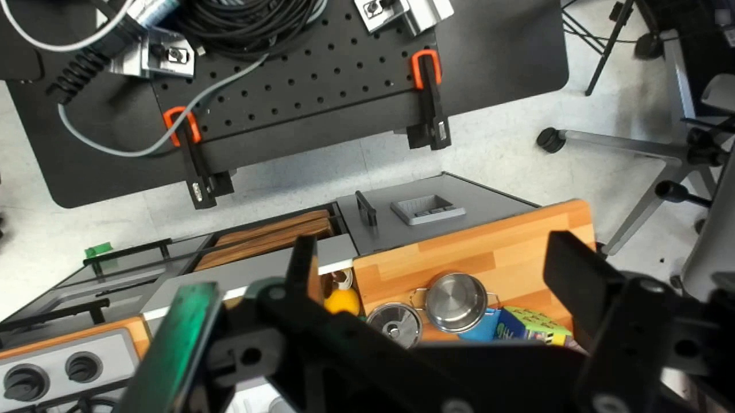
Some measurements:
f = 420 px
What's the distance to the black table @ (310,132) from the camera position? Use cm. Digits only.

46.3

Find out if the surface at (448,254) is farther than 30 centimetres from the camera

yes

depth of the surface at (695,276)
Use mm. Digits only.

877

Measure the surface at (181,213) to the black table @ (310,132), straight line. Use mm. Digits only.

822

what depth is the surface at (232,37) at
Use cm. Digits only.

39.9

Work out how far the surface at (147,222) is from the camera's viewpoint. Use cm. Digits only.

114.2

